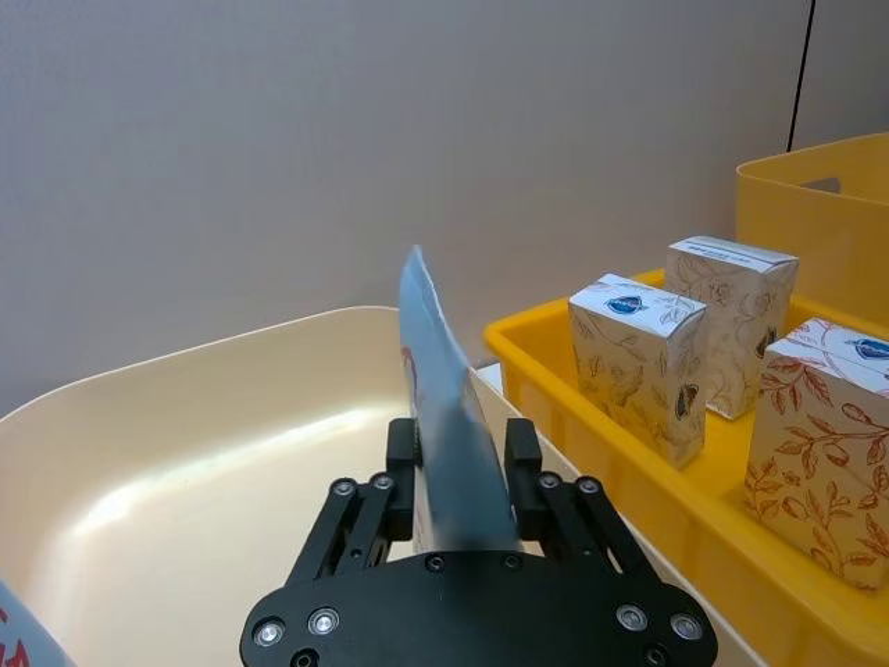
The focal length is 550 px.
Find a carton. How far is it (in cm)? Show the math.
Pixel: (641, 334)
Endpoints: (576, 368), (703, 371)
Size in pixels = √((703 - 576)² + (371 - 368)²) = 127 px
Real size ≈ 6.5 cm
Distance = focal length × real size / size in pixels = 550 × 6.5 / 127 = 28.1 cm
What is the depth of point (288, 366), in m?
0.360
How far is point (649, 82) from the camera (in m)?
0.397
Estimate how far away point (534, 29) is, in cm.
34.6
